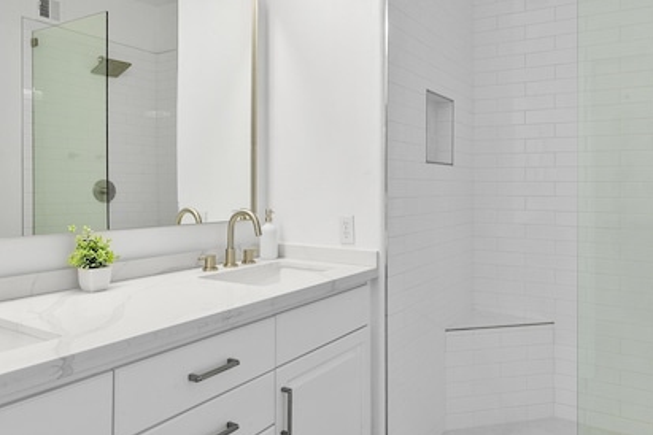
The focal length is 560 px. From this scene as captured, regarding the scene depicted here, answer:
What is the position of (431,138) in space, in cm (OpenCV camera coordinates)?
(52, -38, 272)

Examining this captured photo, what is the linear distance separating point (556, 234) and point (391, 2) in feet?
5.14

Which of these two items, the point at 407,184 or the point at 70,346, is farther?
the point at 407,184

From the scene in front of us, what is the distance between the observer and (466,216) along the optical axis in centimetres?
312

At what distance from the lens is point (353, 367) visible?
194 cm

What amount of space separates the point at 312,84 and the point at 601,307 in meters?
1.40

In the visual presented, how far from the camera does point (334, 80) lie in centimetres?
224

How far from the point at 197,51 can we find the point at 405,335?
1.42 metres

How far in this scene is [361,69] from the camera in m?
2.16

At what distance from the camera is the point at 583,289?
6.45 feet

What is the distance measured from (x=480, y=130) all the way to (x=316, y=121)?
1.32m

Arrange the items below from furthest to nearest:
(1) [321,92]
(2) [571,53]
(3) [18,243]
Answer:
(2) [571,53] > (1) [321,92] > (3) [18,243]

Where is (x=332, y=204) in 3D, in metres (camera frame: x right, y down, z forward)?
(0.03, -0.05, 2.23)

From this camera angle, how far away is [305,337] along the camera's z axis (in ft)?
5.48

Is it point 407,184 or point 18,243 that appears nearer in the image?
point 18,243

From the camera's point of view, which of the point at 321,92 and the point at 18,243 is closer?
the point at 18,243

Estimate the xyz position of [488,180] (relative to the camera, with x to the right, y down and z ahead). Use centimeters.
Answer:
(94, -21, 319)

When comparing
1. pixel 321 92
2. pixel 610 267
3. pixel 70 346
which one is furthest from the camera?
pixel 321 92

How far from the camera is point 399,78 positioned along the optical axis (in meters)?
2.33

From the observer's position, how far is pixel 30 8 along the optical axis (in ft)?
5.40

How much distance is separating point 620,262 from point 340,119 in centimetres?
116

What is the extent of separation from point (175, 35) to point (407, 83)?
953mm

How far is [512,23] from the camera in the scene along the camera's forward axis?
3.13 m
